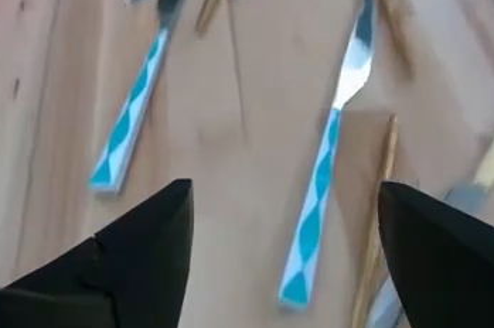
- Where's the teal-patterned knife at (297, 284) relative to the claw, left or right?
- Right
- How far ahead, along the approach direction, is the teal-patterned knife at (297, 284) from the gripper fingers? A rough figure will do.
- 0.07 meters
